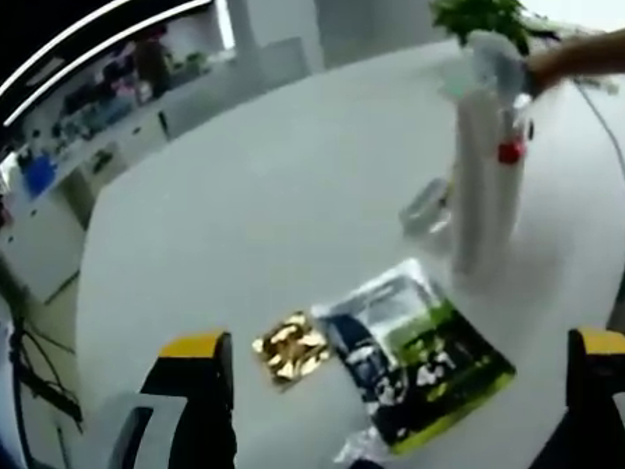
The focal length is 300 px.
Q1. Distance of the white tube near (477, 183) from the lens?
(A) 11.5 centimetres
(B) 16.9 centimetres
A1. (B)

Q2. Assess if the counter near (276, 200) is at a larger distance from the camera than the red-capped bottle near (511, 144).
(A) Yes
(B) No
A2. (A)

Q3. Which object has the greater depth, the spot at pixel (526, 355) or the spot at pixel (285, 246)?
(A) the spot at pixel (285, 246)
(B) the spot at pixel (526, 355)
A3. (A)

